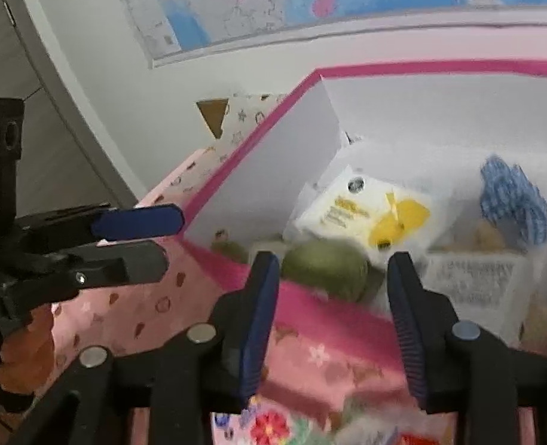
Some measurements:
Q1. Which of pixel [84, 106] and pixel [69, 235] is at the front, depth-wise? Answer in a sentence.
A1. Pixel [69, 235] is nearer the lens.

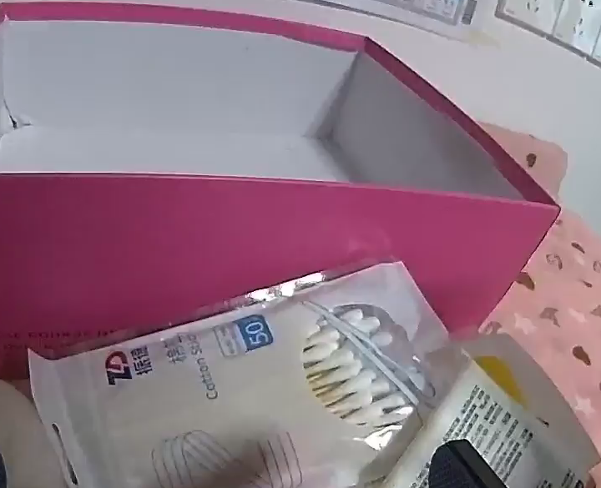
Q2. Which of pixel [27, 225] and pixel [20, 57] is at the front, depth-wise? Answer in a sentence.
A2. Pixel [27, 225] is nearer the lens.

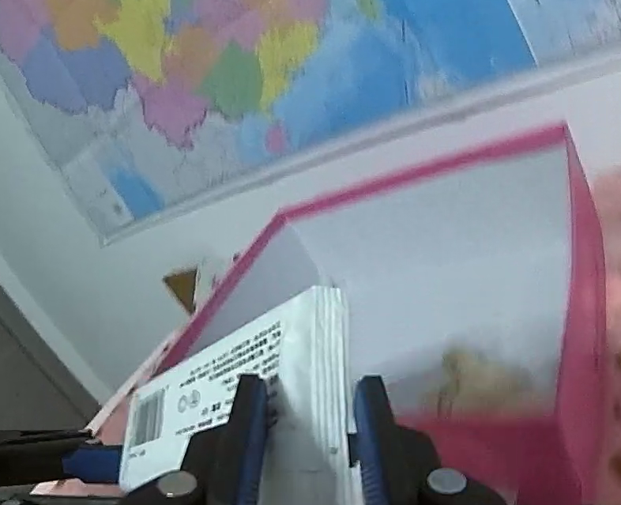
Q3. Which of pixel [207, 140] and pixel [111, 462] is at the front, depth-wise? Answer in a sentence.
A3. Pixel [111, 462] is nearer the lens.

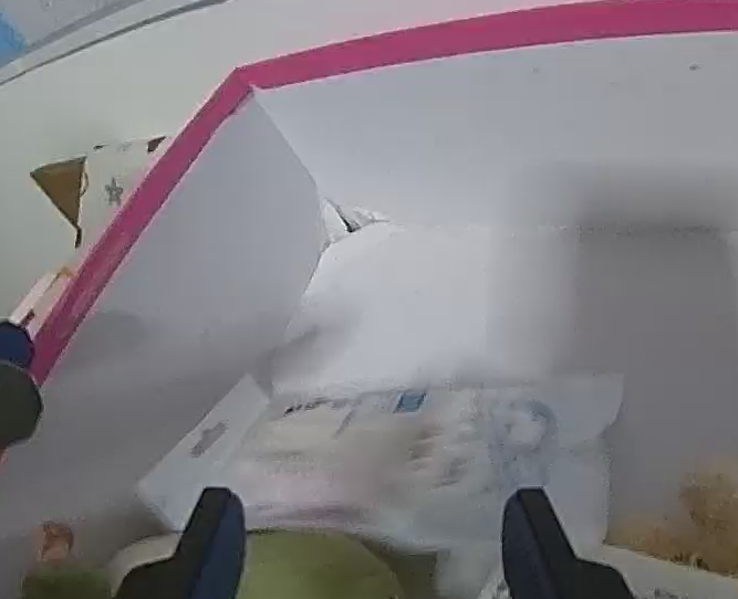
Q4. Which of pixel [70, 548] and pixel [153, 381] is at the front, depth-wise? Answer in a sentence.
A4. Pixel [70, 548] is nearer the lens.

